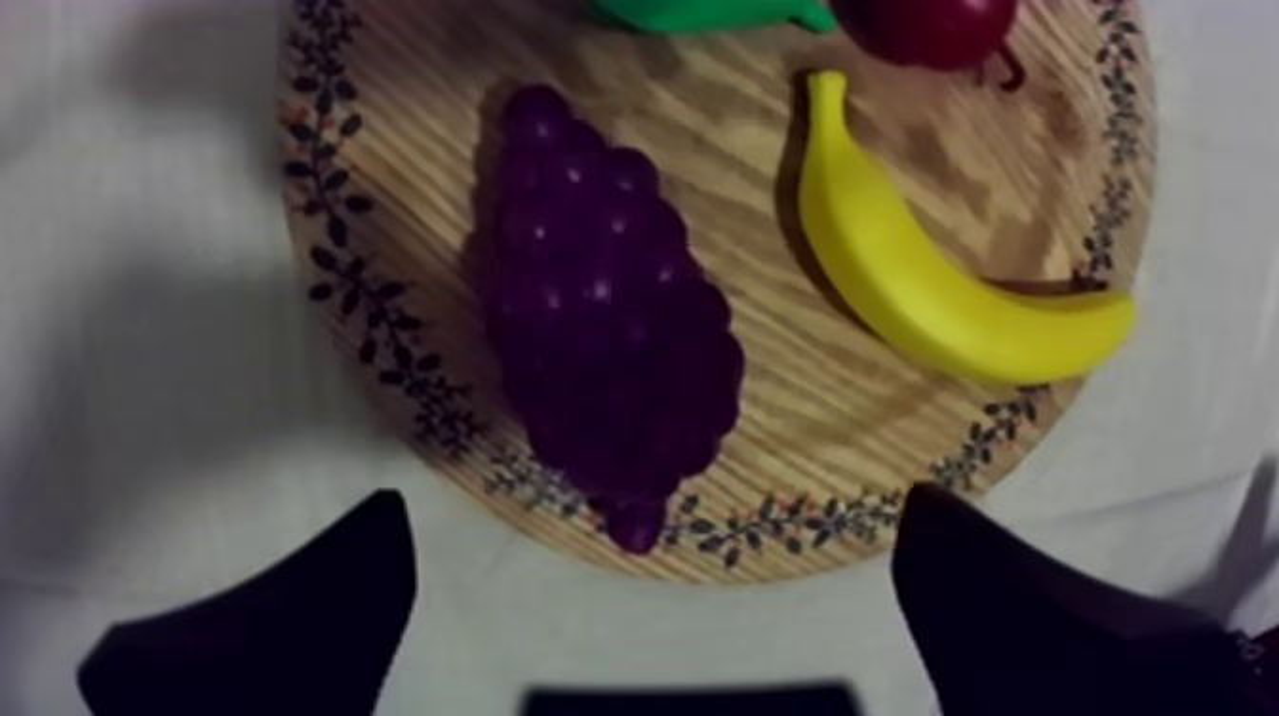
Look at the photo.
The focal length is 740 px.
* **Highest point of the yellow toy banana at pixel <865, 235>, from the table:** 4.5 cm
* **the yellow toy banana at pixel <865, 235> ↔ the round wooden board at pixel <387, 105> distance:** 14.8 cm
